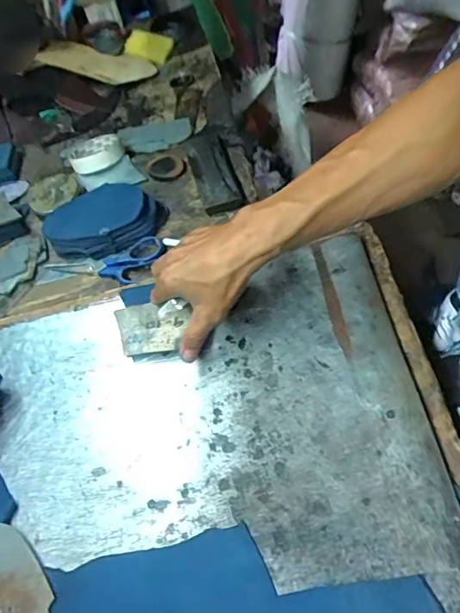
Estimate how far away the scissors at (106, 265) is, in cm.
63.4
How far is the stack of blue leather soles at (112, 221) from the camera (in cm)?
65.6
